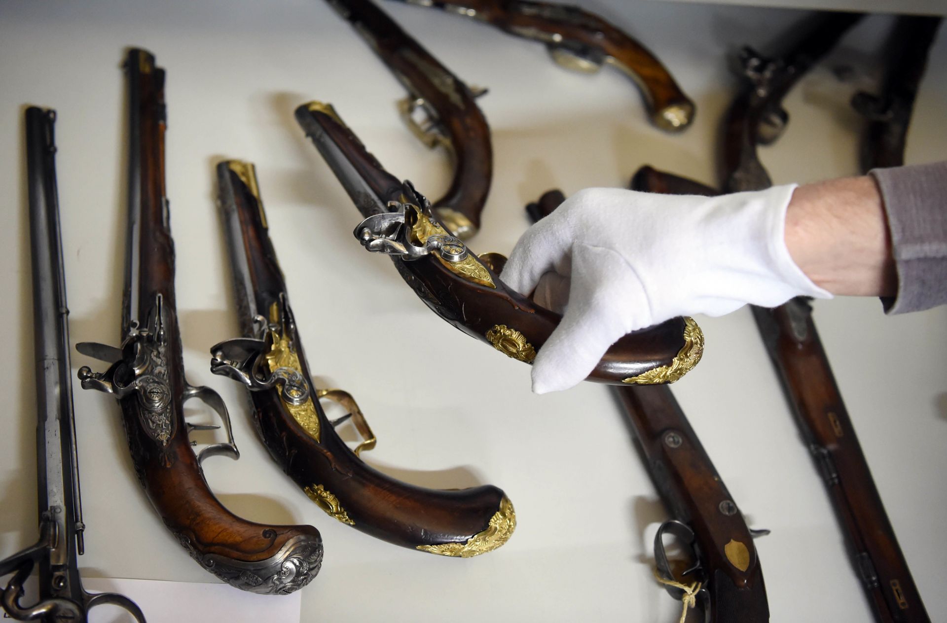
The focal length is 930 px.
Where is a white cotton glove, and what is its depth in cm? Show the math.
Location: (648, 267)
Opposite edges: (511, 287), (781, 236)
Apparent span = √((781 − 511)² + (287 − 236)²) = 275 px
True span ≈ 17.0 cm
Depth = focal length × true span ÷ apparent span = 930 × 17.0 ÷ 275 = 57.5 cm
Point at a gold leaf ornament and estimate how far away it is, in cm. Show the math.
Location: (483, 538)
Opposite edges: (422, 551), (515, 518)
Apparent span = √((515 − 422)² + (551 − 518)²) = 99 px
True span ≈ 7.0 cm
Depth = focal length × true span ÷ apparent span = 930 × 7.0 ÷ 99 = 65.8 cm
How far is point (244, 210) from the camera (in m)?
0.812
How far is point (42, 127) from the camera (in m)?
0.828
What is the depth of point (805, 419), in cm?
83.5
